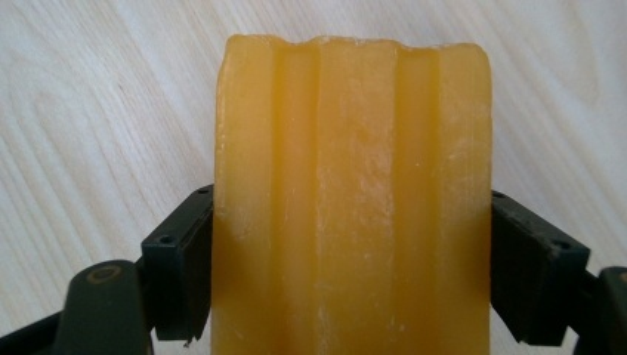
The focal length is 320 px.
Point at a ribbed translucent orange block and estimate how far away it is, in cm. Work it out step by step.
Location: (354, 130)
Endpoints: (216, 195), (489, 197)
Apparent size = √((489 − 216)² + (197 − 195)²) = 273 px
True size ≈ 6.5 cm
Depth = focal length × true size ÷ apparent size = 320 × 6.5 ÷ 273 = 7.6 cm
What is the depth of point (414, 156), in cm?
7.4
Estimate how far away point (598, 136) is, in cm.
11.7
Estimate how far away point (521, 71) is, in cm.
11.5
